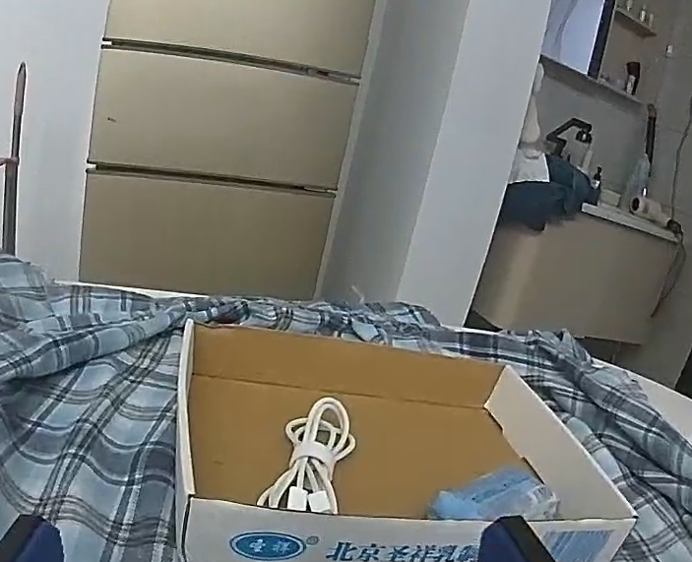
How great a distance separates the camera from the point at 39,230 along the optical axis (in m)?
1.546

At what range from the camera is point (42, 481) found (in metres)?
0.259

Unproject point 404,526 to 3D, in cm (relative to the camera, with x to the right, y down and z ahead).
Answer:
(2.7, 10.3, 24.2)

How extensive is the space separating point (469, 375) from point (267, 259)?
899 millimetres

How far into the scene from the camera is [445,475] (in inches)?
13.97

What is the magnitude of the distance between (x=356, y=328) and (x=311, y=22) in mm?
840

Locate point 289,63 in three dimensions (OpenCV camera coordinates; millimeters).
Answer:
(-103, -440, 1161)

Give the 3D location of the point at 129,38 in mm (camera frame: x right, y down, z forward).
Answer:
(-393, -472, 1034)

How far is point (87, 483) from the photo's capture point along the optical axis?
0.860ft

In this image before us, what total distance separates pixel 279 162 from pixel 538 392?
86.2 centimetres

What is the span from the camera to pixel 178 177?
3.828 ft

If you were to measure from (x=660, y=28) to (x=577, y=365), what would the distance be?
219.3 centimetres

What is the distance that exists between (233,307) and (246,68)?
80.4cm

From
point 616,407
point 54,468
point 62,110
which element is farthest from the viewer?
point 62,110

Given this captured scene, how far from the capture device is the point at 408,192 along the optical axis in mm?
1539

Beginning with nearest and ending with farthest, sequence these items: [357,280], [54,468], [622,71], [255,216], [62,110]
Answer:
[54,468] → [255,216] → [62,110] → [357,280] → [622,71]

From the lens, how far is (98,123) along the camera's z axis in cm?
107.1

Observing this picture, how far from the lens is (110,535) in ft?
0.779

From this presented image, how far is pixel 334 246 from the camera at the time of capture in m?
1.925

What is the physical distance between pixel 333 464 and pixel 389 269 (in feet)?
4.264

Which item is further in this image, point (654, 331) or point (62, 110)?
point (654, 331)

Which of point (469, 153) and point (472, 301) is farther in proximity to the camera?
point (472, 301)

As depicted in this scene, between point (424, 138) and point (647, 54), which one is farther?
point (647, 54)
